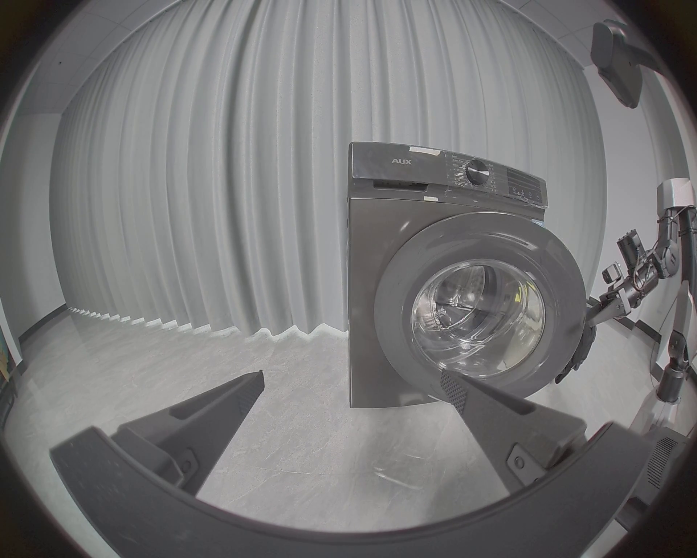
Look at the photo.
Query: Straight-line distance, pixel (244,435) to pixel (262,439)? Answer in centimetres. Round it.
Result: ~7 centimetres
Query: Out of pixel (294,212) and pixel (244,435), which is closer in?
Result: Pixel (244,435)
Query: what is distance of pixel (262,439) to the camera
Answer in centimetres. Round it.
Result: ~49 centimetres
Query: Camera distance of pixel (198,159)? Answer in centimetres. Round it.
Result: ~73 centimetres
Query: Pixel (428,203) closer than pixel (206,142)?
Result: Yes
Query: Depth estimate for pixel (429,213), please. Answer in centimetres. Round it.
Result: ~39 centimetres
